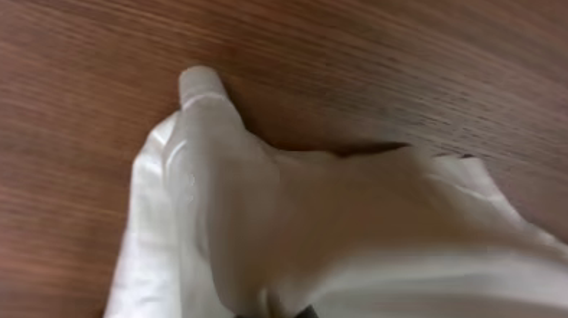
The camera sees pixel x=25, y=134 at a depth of 15.5 centimetres.
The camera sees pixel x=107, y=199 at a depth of 17.2 centimetres.
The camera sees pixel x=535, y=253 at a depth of 25.4 centimetres.
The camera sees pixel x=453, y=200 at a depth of 22.6 centimetres.
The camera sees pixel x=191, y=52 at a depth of 16.5 centimetres.
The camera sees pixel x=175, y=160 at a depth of 16.6 centimetres.
